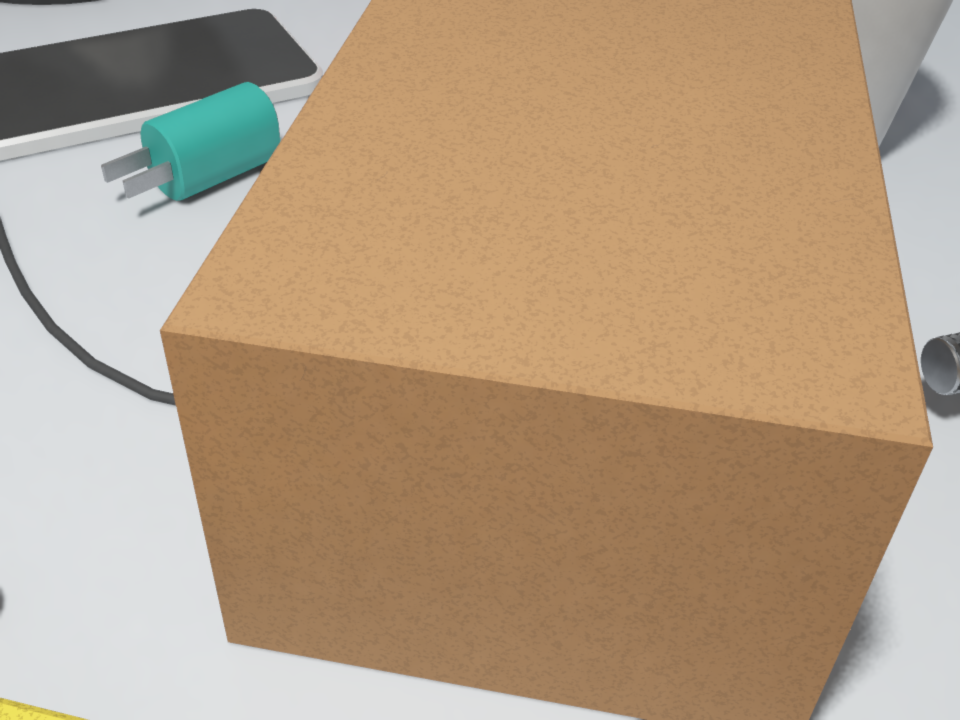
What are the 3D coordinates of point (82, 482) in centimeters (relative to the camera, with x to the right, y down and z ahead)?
(-10.0, 3.1, 26.8)

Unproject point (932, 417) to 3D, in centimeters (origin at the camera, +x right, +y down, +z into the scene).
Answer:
(12.5, 1.6, 29.6)

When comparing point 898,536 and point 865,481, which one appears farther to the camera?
point 898,536

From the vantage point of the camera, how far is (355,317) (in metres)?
0.177

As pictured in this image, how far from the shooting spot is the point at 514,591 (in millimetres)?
203

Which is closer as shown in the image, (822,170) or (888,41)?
(822,170)

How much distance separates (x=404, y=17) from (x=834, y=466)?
0.522ft

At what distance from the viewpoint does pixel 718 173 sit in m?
0.215

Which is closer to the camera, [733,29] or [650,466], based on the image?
[650,466]

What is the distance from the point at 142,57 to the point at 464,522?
0.995 feet

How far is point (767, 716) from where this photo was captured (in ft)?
0.704

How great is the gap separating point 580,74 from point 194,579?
146 mm

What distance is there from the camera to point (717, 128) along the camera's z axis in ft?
0.749

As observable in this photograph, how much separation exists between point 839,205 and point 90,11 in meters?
0.378

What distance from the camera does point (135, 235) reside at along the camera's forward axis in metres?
0.347

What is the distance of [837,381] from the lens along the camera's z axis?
16.9 cm

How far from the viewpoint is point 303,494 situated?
196 millimetres
